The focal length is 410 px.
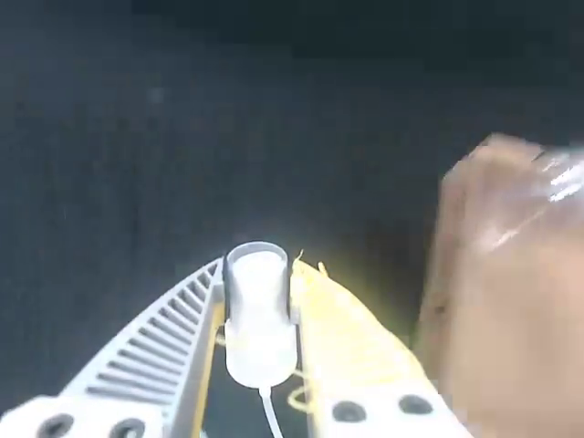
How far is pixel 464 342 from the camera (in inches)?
8.49

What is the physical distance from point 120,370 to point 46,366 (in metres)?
0.210

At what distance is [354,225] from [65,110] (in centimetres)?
21.7

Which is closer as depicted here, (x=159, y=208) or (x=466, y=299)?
(x=466, y=299)

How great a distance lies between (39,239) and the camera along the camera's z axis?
0.892 ft

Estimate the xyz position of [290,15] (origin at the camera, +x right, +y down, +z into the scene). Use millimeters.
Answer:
(7, -150, 315)

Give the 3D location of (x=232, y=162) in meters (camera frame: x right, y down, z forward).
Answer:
(-0.034, -0.035, 0.287)

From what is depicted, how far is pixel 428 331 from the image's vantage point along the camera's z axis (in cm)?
25.8

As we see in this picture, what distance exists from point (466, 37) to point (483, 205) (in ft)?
0.499

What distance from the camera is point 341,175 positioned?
0.287 metres

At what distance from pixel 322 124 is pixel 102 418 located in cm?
25.3

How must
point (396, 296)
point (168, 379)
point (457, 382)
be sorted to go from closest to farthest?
point (168, 379)
point (457, 382)
point (396, 296)

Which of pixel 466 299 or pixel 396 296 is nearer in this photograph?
pixel 466 299

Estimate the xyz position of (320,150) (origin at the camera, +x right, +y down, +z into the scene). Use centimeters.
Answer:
(2.8, -4.5, 29.1)

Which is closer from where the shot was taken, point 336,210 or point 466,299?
point 466,299

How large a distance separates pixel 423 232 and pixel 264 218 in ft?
0.355

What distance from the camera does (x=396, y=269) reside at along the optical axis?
0.897ft

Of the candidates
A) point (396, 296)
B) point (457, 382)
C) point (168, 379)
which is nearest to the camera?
point (168, 379)

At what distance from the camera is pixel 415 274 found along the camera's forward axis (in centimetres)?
27.3

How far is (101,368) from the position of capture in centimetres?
8.5

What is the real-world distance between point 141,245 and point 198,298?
17.6 centimetres

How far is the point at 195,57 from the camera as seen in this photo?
305mm

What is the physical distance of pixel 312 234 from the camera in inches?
10.92
